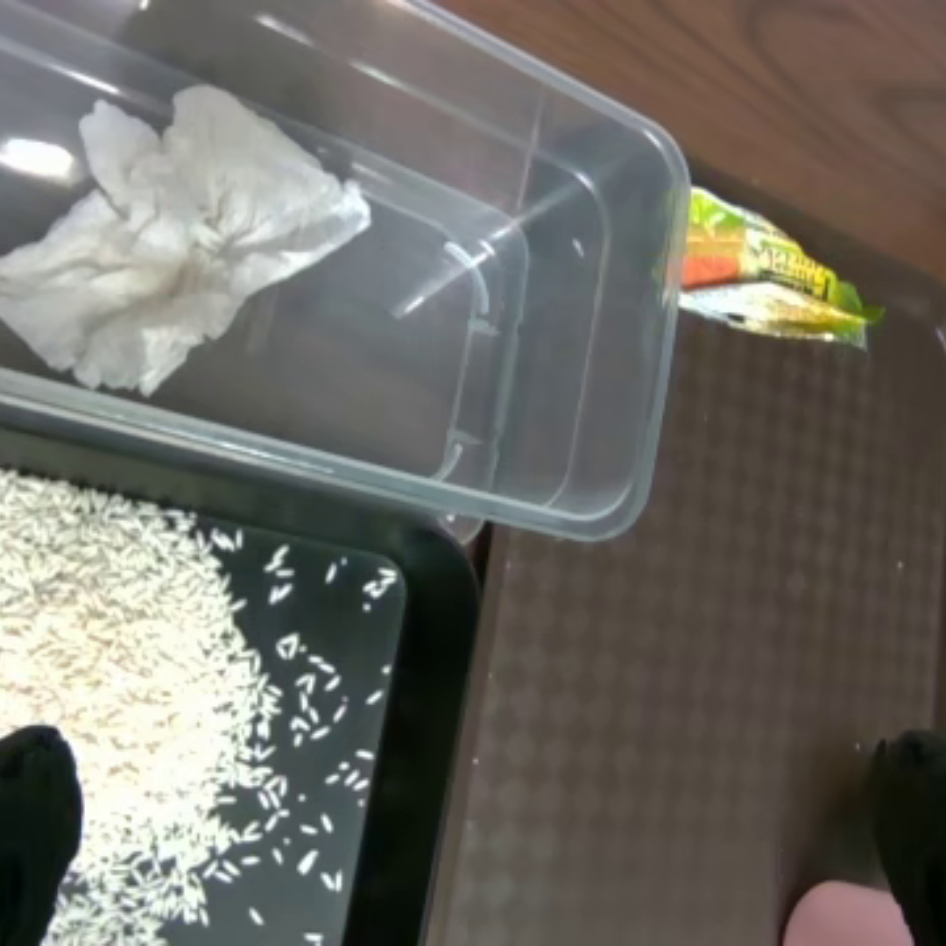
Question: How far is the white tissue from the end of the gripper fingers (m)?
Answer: I estimate 0.227 metres.

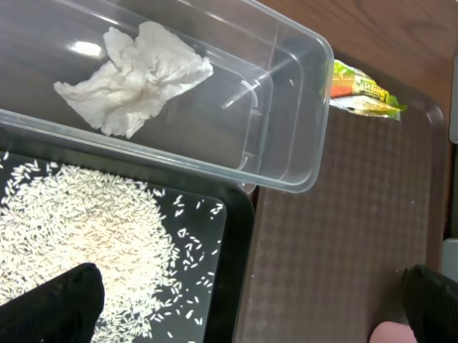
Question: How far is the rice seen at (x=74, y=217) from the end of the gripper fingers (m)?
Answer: I estimate 0.217 metres.

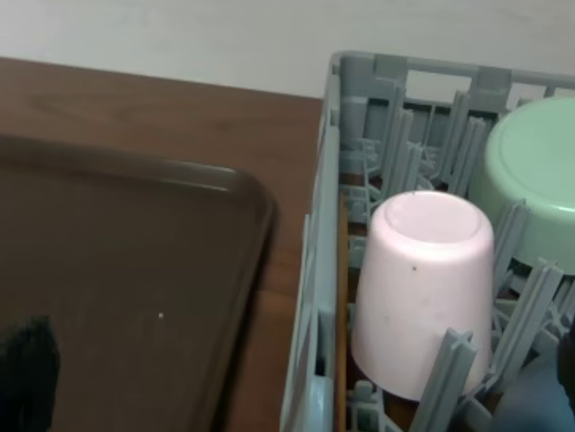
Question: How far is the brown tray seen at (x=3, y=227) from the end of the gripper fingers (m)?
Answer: I estimate 0.344 metres.

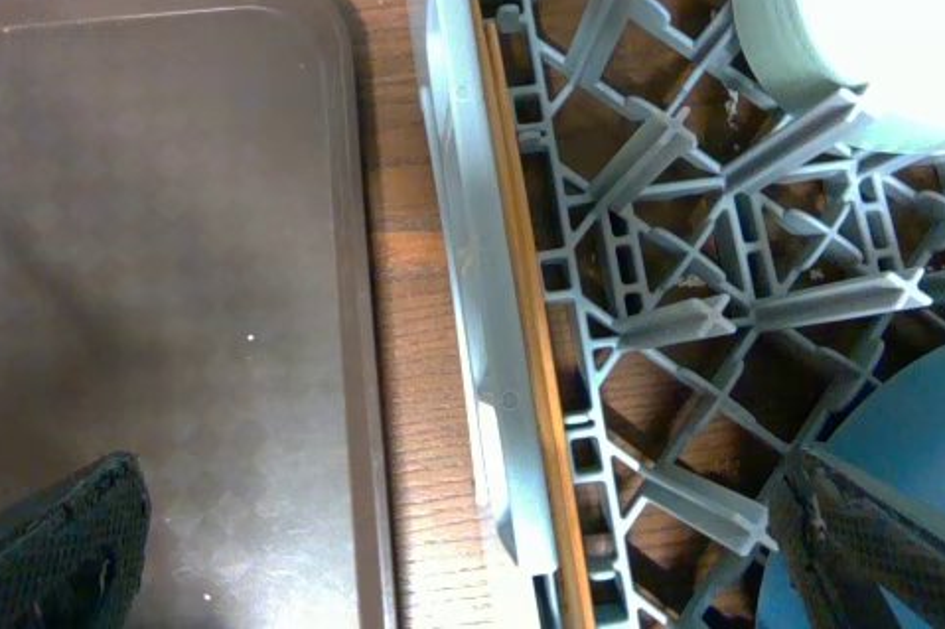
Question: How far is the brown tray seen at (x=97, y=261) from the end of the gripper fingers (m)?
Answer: I estimate 0.221 metres.

